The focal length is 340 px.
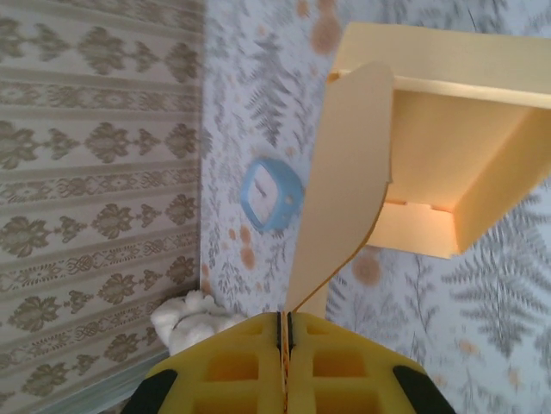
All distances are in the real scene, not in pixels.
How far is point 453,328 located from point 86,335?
2.070 feet

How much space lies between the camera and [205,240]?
0.689 metres

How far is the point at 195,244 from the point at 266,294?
25.1 centimetres

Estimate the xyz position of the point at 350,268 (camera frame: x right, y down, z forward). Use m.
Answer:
(0.094, 0.079, 0.434)

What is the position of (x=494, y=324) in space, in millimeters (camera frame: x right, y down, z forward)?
(208, 113, 320)

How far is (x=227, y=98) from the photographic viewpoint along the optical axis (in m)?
0.564

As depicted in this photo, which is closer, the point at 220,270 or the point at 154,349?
the point at 220,270

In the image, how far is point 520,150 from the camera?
18.7 cm

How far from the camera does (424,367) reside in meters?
0.379

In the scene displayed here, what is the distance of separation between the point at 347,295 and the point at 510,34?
0.327m

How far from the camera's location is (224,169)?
1.976ft

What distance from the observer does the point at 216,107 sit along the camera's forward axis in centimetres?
59.1

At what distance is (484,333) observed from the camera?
327mm

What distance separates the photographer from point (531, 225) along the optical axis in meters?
0.287

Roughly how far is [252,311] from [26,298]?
0.375m

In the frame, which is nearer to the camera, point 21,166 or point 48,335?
point 21,166

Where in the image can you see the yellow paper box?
(439, 164)
